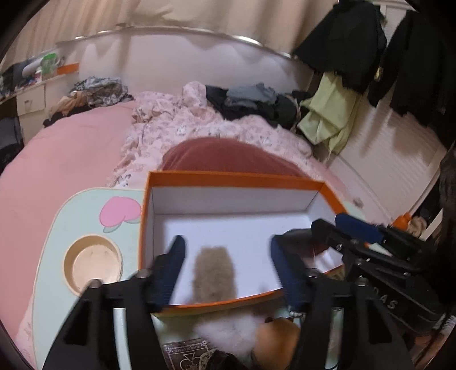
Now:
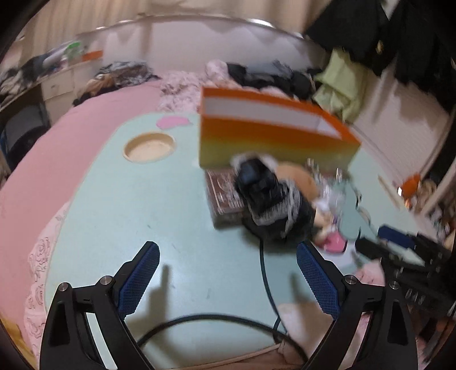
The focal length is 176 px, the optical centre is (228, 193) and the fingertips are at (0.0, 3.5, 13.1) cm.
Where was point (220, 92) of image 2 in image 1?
[172, 178]
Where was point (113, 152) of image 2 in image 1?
[53, 264]
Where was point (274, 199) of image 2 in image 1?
out of view
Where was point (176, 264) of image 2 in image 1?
out of view
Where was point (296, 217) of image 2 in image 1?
out of view
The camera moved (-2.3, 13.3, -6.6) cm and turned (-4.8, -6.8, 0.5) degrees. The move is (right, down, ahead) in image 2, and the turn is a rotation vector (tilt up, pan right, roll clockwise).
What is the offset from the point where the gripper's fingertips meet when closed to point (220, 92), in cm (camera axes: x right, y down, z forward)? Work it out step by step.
Match in image 1: (172, 178)
Lens distortion: too large to triangulate
Depth ≈ 24.8 cm
Right of the camera ≈ -1.3 cm
Down from the camera ≈ -16.1 cm
Offset = (right, down, depth) - fingertips = (-1.3, -16.1, 24.8) - (0.0, 3.5, 13.1) = (-1.3, -19.6, 11.7) cm
Between the fingers? no
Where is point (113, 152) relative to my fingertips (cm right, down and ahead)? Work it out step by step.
Match in image 1: (53, 264)
Lens distortion: too large to triangulate
Depth ≈ 20.8 cm
Right of the camera ≈ -16.5 cm
Down from the camera ≈ -5.9 cm
Offset = (right, down, depth) - fingertips = (-16.5, -5.9, 20.8) - (0.0, 3.5, 13.1) = (-16.5, -9.4, 7.7) cm
Between the fingers? no
